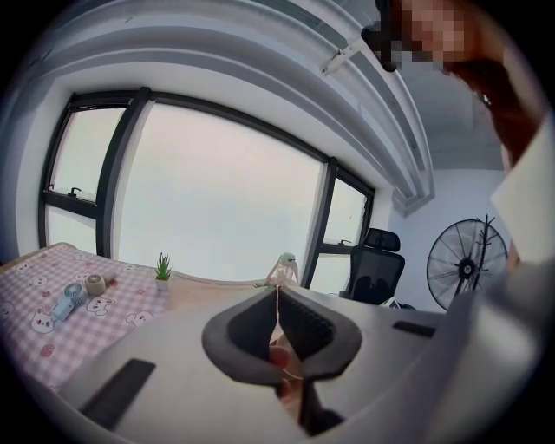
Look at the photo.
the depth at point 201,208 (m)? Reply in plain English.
The distance from the camera to point 201,208 is 0.813 m.
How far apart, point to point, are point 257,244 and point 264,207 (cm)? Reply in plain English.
Point 257,244 and point 264,207 sit about 29.0 cm from each other.
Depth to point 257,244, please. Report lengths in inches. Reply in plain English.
The distance between the lens and point 257,244 is 39.8 in.
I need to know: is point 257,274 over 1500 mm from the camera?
no
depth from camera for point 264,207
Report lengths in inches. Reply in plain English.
From the viewpoint of this photo, point 264,207 is 39.6 in away.
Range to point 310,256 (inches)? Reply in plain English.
The depth of point 310,256 is 46.8 in.
